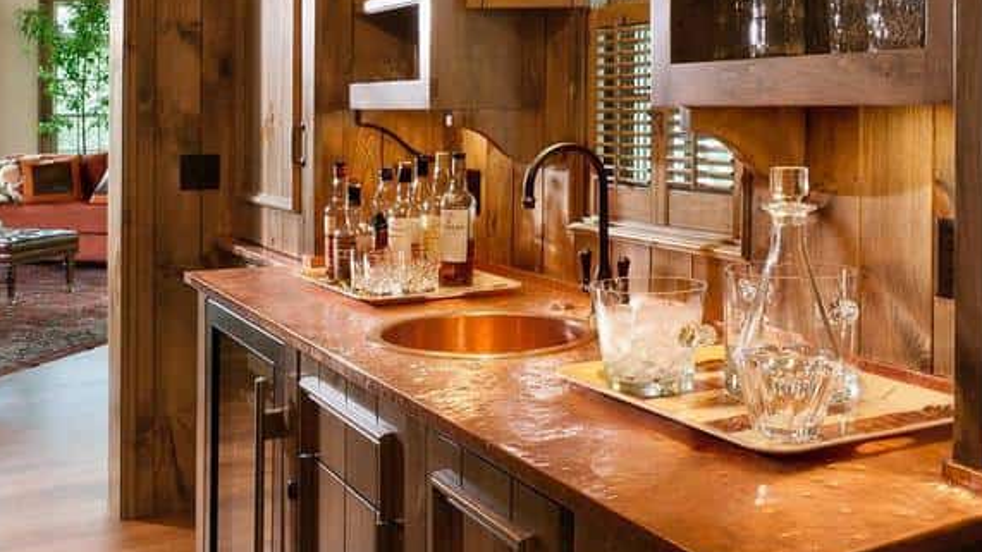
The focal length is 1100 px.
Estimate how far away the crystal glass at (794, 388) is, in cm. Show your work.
Edges: (788, 345), (788, 444)
Physical size ≈ 12.5 cm
Size in pixels = 444 − 345 = 99 px
Distance = focal length × physical size / size in pixels = 1100 × 12.5 / 99 = 138.9 cm
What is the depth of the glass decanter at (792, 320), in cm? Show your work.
Edges: (772, 169), (816, 437)
Physical size ≈ 36.9 cm
Size in pixels = √((816 − 772)² + (437 − 169)²) = 272 px
Distance = focal length × physical size / size in pixels = 1100 × 36.9 / 272 = 149.2 cm
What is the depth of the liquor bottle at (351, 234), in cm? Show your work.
Edges: (360, 185), (336, 282)
Physical size ≈ 24.3 cm
Size in pixels = √((360 − 336)² + (282 − 185)²) = 100 px
Distance = focal length × physical size / size in pixels = 1100 × 24.3 / 100 = 267.3 cm
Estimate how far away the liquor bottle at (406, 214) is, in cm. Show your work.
Edges: (404, 163), (403, 264)
Physical size ≈ 23.4 cm
Size in pixels = √((404 − 403)² + (264 − 163)²) = 101 px
Distance = focal length × physical size / size in pixels = 1100 × 23.4 / 101 = 254.9 cm
